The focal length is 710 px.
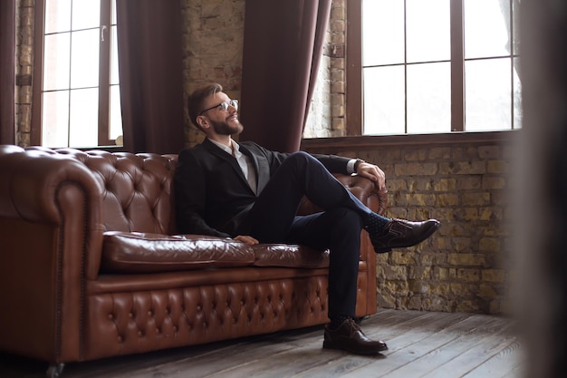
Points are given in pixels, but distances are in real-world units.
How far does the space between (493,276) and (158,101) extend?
95.6 inches

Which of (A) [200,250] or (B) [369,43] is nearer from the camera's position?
(A) [200,250]

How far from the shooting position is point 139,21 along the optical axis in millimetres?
4902

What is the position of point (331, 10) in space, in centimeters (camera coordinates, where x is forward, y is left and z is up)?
(466, -31, 117)

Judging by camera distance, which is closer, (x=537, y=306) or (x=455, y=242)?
(x=537, y=306)

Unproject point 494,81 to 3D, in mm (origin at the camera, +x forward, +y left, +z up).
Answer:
(4219, -1254, 639)

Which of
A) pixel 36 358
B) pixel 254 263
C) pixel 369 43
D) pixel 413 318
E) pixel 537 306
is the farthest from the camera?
pixel 369 43

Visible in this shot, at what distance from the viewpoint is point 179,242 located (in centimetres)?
274

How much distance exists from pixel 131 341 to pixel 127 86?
2.75 meters

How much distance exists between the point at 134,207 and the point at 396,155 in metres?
1.68

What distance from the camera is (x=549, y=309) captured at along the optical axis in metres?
0.21

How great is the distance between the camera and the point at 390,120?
451cm

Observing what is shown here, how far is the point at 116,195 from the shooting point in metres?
3.32

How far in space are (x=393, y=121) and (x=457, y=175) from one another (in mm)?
593

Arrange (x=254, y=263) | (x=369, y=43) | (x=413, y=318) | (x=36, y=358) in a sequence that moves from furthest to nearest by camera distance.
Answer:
1. (x=369, y=43)
2. (x=413, y=318)
3. (x=254, y=263)
4. (x=36, y=358)

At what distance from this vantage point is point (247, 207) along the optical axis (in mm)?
3467

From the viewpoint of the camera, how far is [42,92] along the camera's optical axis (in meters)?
5.75

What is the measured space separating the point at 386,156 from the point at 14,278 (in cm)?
245

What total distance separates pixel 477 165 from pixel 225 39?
6.19 feet

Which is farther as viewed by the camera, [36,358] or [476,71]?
[476,71]

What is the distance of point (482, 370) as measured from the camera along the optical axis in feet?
8.34

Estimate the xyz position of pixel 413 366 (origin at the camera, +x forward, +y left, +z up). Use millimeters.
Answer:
(2594, -474, -647)

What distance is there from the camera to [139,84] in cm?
489
